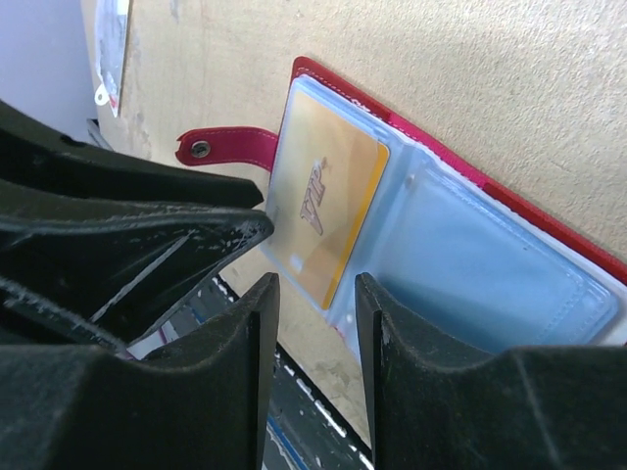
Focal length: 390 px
Measured from the camera, the spot at (12, 284) sits behind the spot at (553, 284) by 2.7cm.
The depth of the spot at (450, 28) is 11.2cm.
Out of the spot at (414, 245) and the spot at (23, 45), the one further from the camera is the spot at (23, 45).
The scene depth at the spot at (399, 72) is 13.0cm.
The range from the camera to the spot at (22, 294) is 12.6cm.
The spot at (450, 28) and the spot at (23, 45) are 61.0cm apart.
